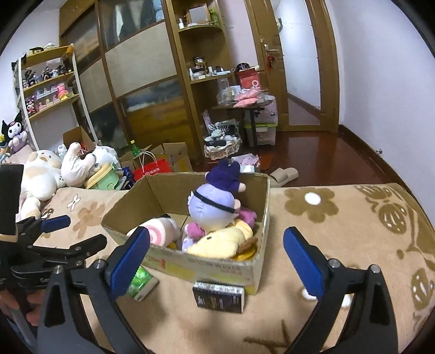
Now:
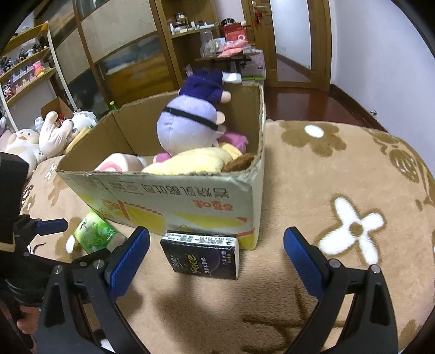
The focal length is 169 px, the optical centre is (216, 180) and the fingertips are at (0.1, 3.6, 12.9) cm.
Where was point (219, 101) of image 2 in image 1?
[237, 191]
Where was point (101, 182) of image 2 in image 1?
[154, 249]
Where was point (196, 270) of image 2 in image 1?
[214, 306]
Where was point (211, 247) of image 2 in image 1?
[226, 294]
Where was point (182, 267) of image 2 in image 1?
[204, 304]
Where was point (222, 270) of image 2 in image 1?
[232, 307]
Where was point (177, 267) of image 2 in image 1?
[201, 304]
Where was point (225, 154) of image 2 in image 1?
[239, 236]
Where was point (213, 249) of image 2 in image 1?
[228, 295]
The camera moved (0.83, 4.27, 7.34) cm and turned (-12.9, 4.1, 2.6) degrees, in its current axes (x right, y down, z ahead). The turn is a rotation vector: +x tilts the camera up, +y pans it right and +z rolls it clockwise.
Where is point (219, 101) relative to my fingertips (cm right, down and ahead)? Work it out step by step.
In image 1: (237, 191)
Lens distortion: too large to triangulate
Depth by eye ≈ 15.9 cm
Right of the camera ≈ 0.3 cm
Down from the camera ≈ -8.1 cm
From the fingertips = (right, down, depth) − fingertips = (0.3, -8.1, 15.9) − (0.1, 3.6, 12.9) = (0.2, -11.7, 3.0) cm
Between the fingers? no
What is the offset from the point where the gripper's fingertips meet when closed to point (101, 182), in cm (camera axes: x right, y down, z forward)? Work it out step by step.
In image 1: (154, 249)
Lens distortion: too large to triangulate
Depth by eye ≈ 11.3 cm
Right of the camera ≈ -9.3 cm
Down from the camera ≈ 0.1 cm
From the fingertips = (right, down, depth) − fingertips = (-9.3, 0.1, 11.3) − (0.1, 3.6, 12.9) = (-9.4, -3.5, -1.6) cm
Between the fingers? no
